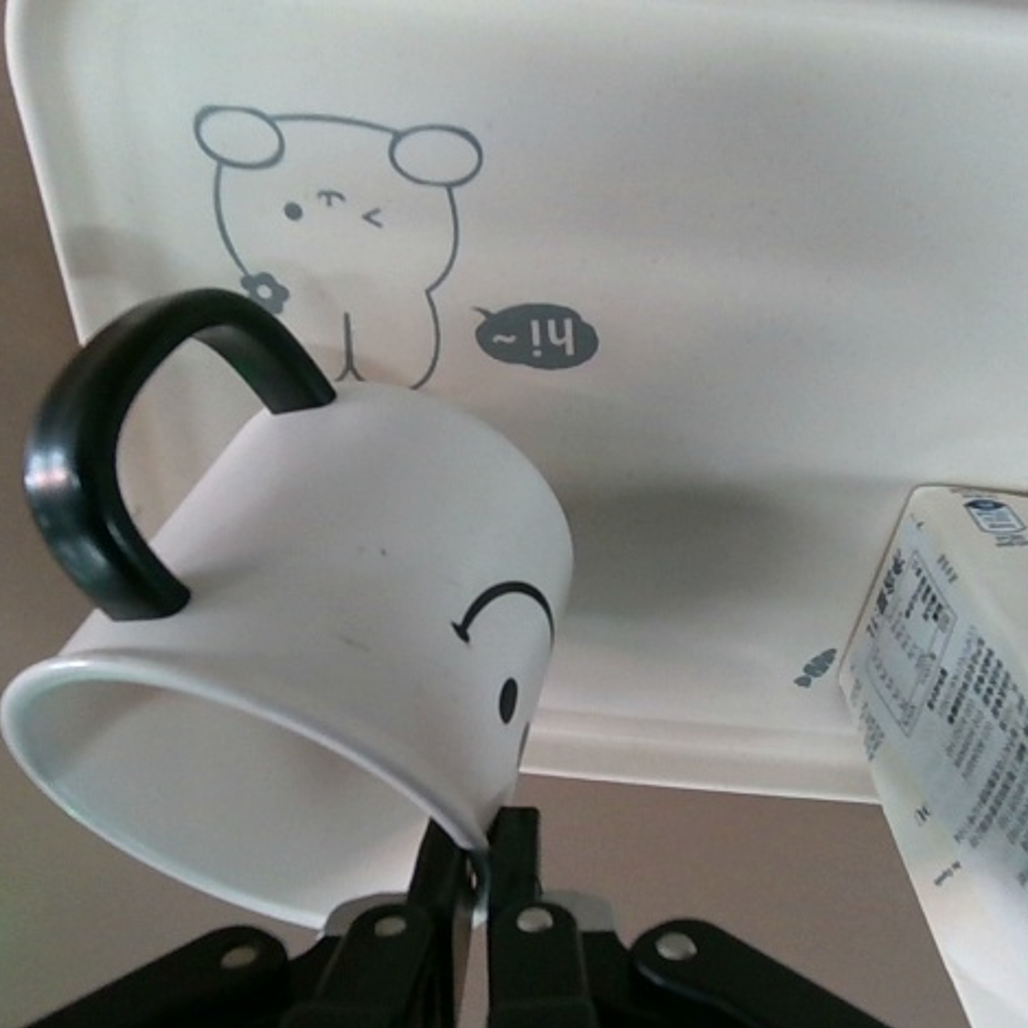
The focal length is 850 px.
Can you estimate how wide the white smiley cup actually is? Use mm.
90 mm.
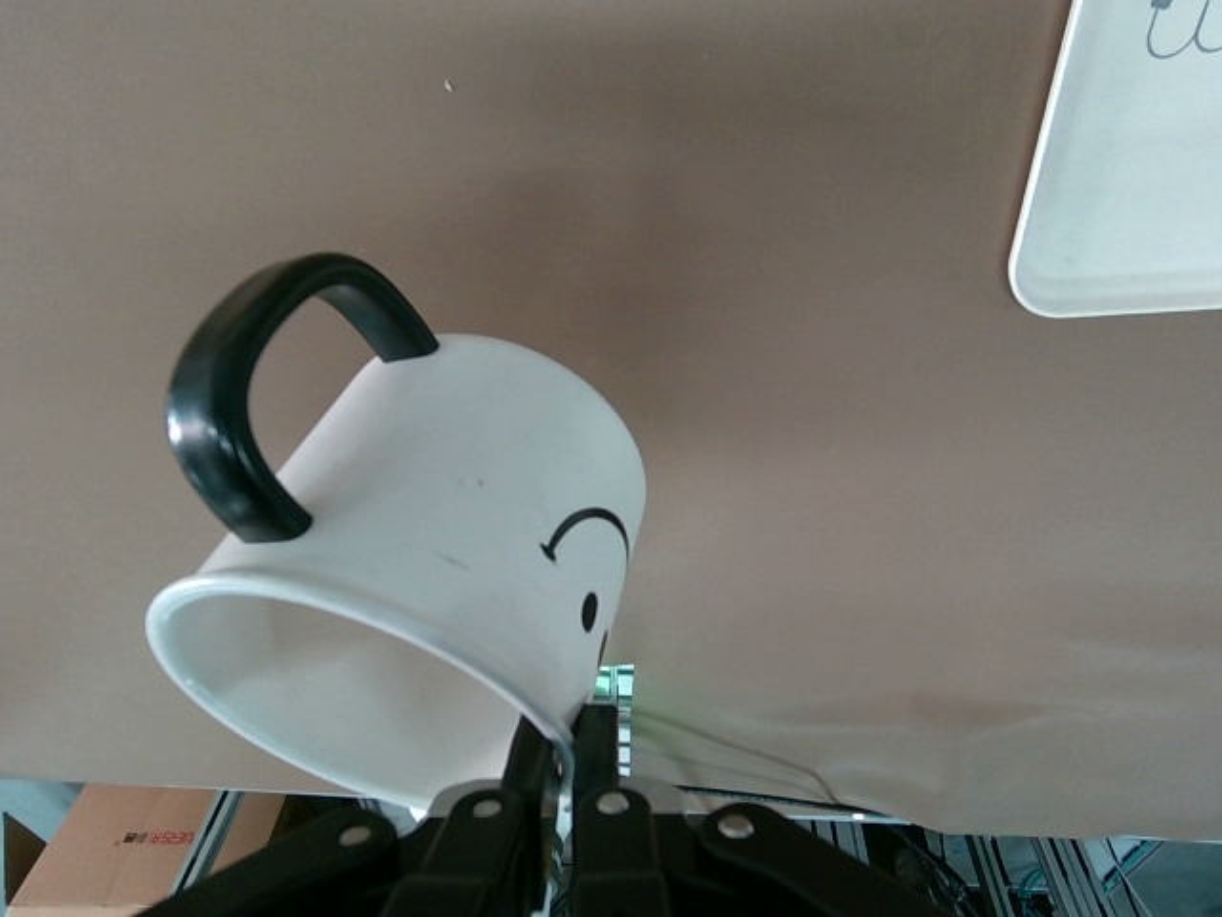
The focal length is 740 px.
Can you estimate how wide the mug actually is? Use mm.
92 mm.
